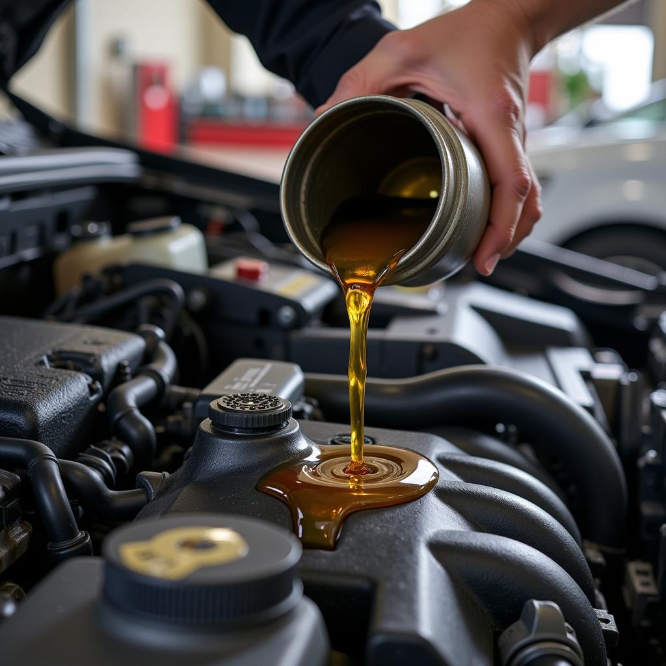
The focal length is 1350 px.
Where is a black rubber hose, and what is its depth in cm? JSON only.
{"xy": [499, 408], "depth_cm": 102.5}
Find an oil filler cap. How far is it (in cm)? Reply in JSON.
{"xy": [202, 570], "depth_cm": 64.1}
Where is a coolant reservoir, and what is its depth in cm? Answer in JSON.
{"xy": [132, 249], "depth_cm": 131.0}
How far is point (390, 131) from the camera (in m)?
1.031
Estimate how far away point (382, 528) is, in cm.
77.2
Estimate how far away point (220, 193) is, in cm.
162.6
